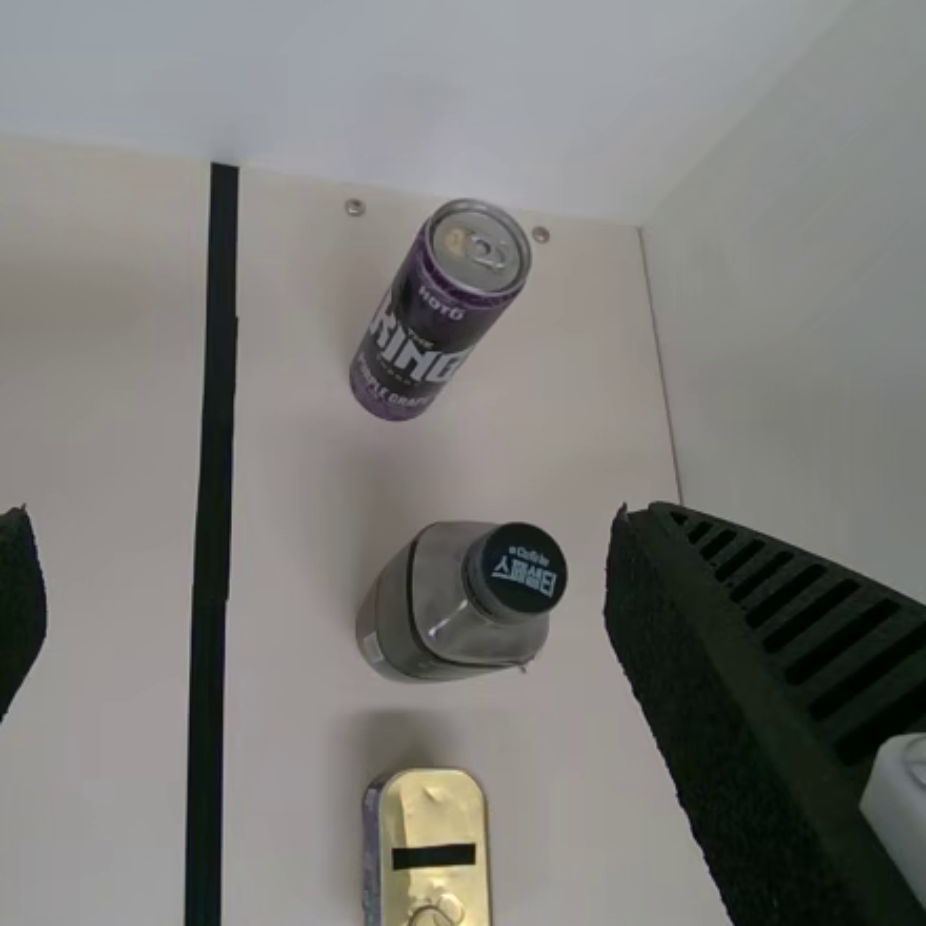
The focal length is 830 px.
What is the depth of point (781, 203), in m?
0.493
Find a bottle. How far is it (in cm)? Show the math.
Location: (459, 605)
Opposite edges: (461, 522), (461, 676)
Size in the image = 676 - 522 = 154 px
Actual size ≈ 7.0 cm
Distance = focal length · actual size / size in the image = 830 · 7.0 / 154 = 37.7 cm
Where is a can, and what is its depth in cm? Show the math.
Location: (464, 268)
Opposite edges: (393, 278), (476, 340)
Size in the image = √((476 - 393)² + (340 - 278)²) = 104 px
Actual size ≈ 5.3 cm
Distance = focal length · actual size / size in the image = 830 · 5.3 / 104 = 42.3 cm
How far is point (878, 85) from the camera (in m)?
0.428
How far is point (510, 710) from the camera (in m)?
0.483
